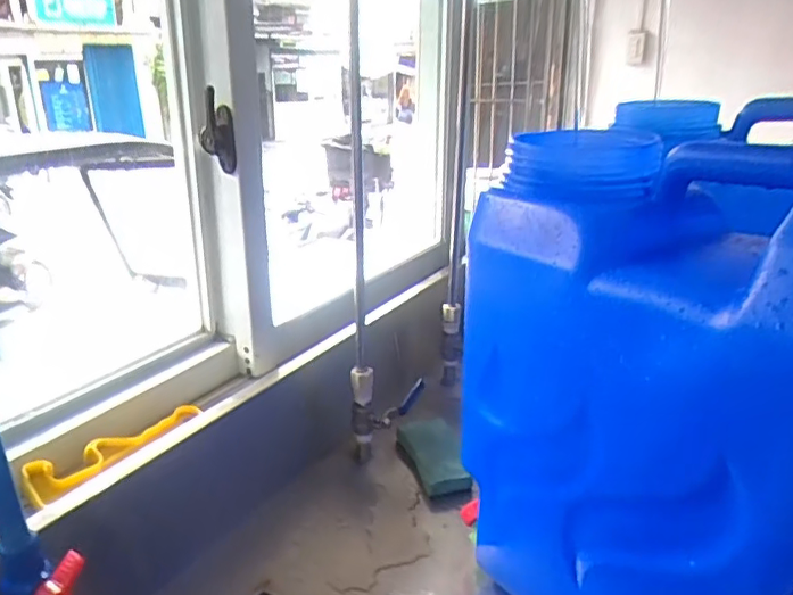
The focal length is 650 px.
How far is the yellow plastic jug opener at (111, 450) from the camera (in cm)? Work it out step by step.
Edge pixels: (24, 495), (193, 404)
Real size: about 19.3 cm
Size in pixels = sqrt((193 - 24)^2 + (495 - 404)^2) = 192 px
Depth = focal length * real size / size in pixels = 650 * 19.3 / 192 = 65.3 cm
